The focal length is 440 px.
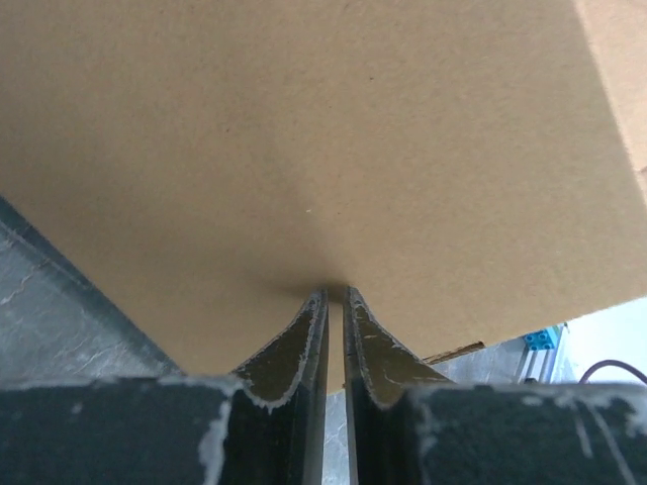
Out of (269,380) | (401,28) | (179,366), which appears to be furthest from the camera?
(179,366)

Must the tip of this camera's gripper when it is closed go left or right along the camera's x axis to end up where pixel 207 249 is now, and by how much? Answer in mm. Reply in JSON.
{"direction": "left", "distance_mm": 44}

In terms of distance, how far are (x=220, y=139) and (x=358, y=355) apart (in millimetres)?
76

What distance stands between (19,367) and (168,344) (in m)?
0.05

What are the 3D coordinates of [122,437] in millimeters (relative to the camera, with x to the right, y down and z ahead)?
(-14, 14, 32)

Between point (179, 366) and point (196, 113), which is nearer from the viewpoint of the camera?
point (196, 113)

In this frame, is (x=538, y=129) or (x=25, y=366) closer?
(x=538, y=129)

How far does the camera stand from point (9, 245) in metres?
0.17

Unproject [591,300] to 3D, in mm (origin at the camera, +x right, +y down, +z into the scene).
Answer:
(90, 19, 142)

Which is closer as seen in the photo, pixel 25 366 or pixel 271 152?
pixel 271 152

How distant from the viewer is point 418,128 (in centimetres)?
12.0

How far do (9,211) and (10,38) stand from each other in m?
0.08

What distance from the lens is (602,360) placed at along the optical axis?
64.1 centimetres

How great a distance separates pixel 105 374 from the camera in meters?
0.19

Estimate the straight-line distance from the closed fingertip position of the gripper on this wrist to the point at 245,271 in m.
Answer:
0.03

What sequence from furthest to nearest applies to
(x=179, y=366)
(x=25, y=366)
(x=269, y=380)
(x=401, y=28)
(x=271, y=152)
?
(x=179, y=366) > (x=25, y=366) > (x=271, y=152) > (x=401, y=28) > (x=269, y=380)

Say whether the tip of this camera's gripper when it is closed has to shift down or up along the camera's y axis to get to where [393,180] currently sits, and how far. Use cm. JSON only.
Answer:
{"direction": "up", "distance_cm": 3.8}

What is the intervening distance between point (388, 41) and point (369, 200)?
45 mm

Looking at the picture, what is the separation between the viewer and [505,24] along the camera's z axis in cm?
10.4

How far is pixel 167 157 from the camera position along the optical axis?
0.14 metres

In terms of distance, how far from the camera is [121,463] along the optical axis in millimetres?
31

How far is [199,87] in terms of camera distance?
0.399 feet

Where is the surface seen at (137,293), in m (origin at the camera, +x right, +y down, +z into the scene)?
(-0.072, 0.020, 0.172)

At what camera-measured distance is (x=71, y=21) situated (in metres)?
0.12

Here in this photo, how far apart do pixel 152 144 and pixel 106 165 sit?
0.02 metres

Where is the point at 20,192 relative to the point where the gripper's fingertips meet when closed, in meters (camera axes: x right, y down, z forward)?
(-0.111, -0.037, 0.008)

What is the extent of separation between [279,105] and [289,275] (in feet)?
0.19
